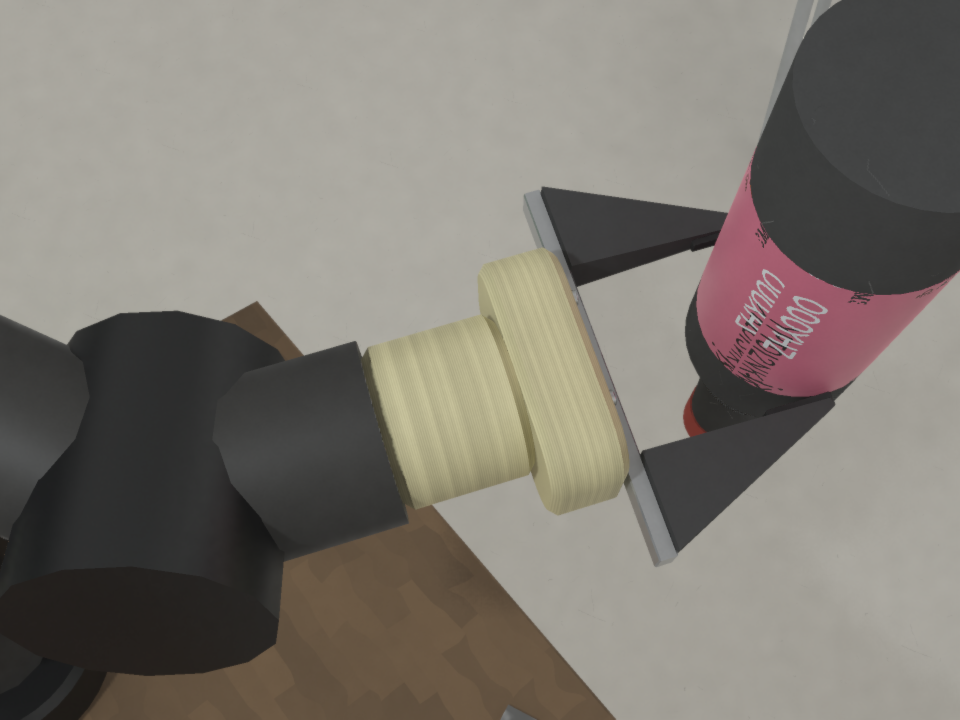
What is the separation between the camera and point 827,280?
0.798 ft

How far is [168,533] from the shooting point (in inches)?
10.20

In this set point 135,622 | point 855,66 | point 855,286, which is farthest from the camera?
point 135,622

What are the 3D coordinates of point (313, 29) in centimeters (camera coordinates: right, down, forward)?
(-39.7, -78.8, 237.3)

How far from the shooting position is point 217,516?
269 millimetres

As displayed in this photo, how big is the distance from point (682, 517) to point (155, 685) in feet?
1.17

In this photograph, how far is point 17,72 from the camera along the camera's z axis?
7.475 ft

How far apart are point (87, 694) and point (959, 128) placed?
482mm

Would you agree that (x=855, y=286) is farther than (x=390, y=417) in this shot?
No

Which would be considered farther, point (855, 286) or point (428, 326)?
point (428, 326)

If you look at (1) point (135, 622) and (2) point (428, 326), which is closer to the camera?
(1) point (135, 622)

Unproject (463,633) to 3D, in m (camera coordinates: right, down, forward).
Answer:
(-0.009, 0.150, 0.546)

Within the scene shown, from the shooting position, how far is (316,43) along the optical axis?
7.676 feet

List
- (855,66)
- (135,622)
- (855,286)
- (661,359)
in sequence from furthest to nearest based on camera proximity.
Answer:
(661,359) > (135,622) > (855,286) > (855,66)

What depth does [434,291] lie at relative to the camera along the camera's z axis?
187.2 centimetres

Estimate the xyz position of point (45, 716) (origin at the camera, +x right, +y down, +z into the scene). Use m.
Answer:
(-0.214, 0.175, 0.490)

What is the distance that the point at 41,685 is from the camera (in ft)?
1.62

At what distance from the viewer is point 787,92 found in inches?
8.73

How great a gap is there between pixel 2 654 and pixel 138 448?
268 mm

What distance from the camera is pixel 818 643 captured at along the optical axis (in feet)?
4.78

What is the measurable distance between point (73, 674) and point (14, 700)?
29 mm

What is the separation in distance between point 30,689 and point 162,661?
241 millimetres

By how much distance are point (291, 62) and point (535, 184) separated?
0.69 m
